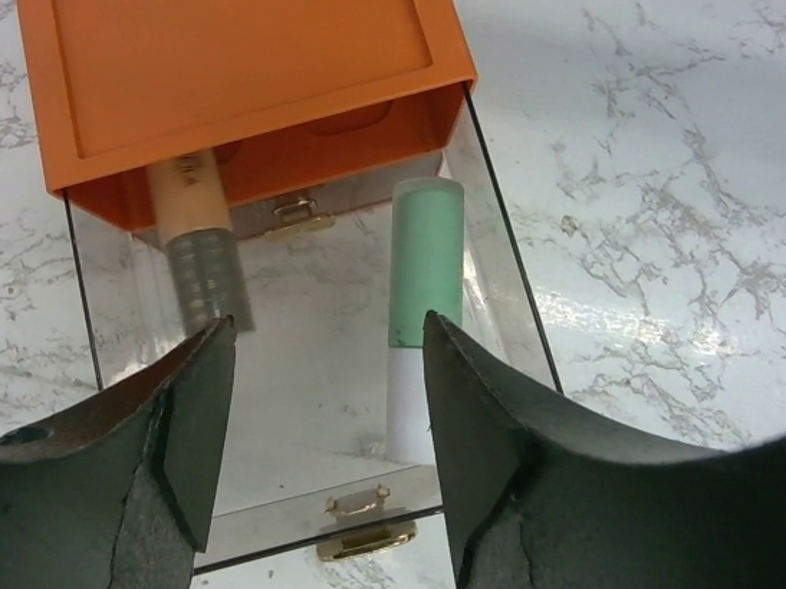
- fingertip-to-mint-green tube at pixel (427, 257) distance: 94 mm
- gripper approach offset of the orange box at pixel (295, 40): 118 mm
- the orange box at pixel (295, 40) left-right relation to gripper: left
